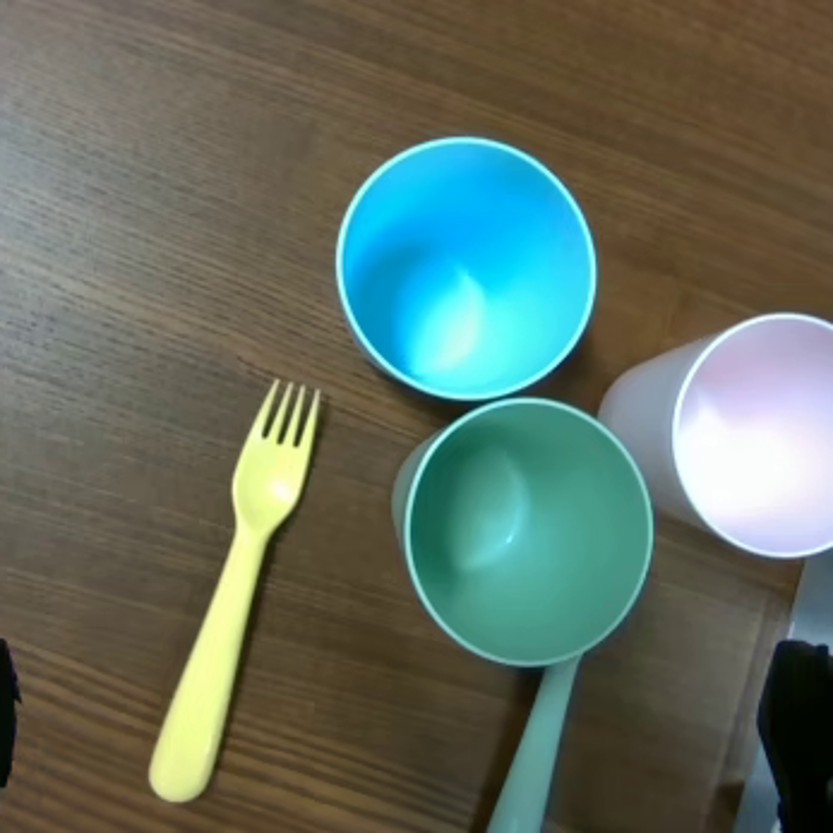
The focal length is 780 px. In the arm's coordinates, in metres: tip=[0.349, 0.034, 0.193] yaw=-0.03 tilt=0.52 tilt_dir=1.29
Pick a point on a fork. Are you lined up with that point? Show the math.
Fork: pixel (277, 450)
Spot straight below the gripper: (312, 512)
Offset right in the image ≈ -0.014 m
Offset up in the image ≈ 0.025 m
Image right, in the arm's axes = (cos(yaw), sin(yaw)) = (cos(-0.03), sin(-0.03)) = (1.000, -0.030)
Image up, in the arm's axes = (-sin(yaw), cos(yaw)) = (0.030, 1.000)
Move = offset right * image right + offset up * image up = -0.014 * (1.000, -0.030) + 0.025 * (0.030, 1.000) = (-0.013, 0.025) m
Goal = tip + move = (0.349, 0.034) + (-0.013, 0.025) = (0.336, 0.059) m
Length of the move = sqrt((-0.013)^2 + 0.025^2) = 0.028 m
Lined up (within 0.02 m)? 0.028 >= 0.02, so no
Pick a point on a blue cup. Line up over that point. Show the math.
Blue cup: pixel (464, 236)
Spot straight below the gripper: (312, 512)
Offset right in the image ≈ 0.053 m
Offset up in the image ≈ 0.104 m
Image right, in the arm's axes = (cos(yaw), sin(yaw)) = (cos(-0.03), sin(-0.03)) = (1.000, -0.030)
Image up, in the arm's axes = (-sin(yaw), cos(yaw)) = (0.030, 1.000)
Move = offset right * image right + offset up * image up = 0.053 * (1.000, -0.030) + 0.104 * (0.030, 1.000) = (0.056, 0.102) m
Goal = tip + move = (0.349, 0.034) + (0.056, 0.102) = (0.405, 0.136) m
Length of the move = sqrt(0.056^2 + 0.102^2) = 0.116 m
Already lined up (within 0.02 m)? 0.116 >= 0.02, so no
